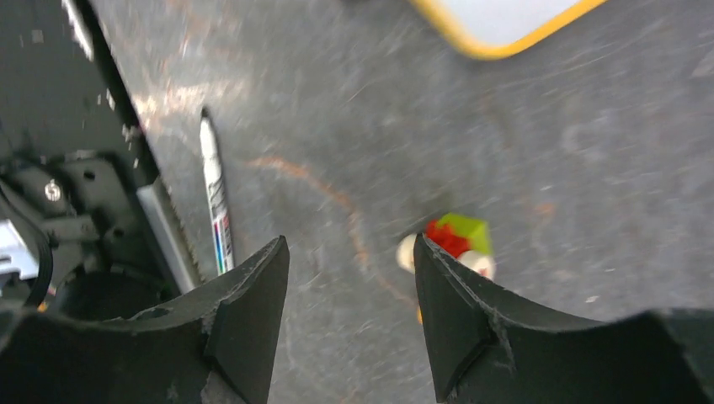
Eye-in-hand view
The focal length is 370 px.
how far away is pixel (176, 67) from the camera in this shot
1) 0.202 m
2) 1.762 m
3) 0.415 m
4) 0.855 m
1)
how far away is pixel (85, 280) from the camera in this shot
1) 0.418 m
2) 0.225 m
2)
how far away is pixel (141, 297) from the camera in this shot
1) 0.233 m
2) 0.346 m
3) 0.513 m
4) 0.157 m
1)
how far away is pixel (270, 178) from the camera in this shot
1) 0.147 m
2) 0.239 m
2)
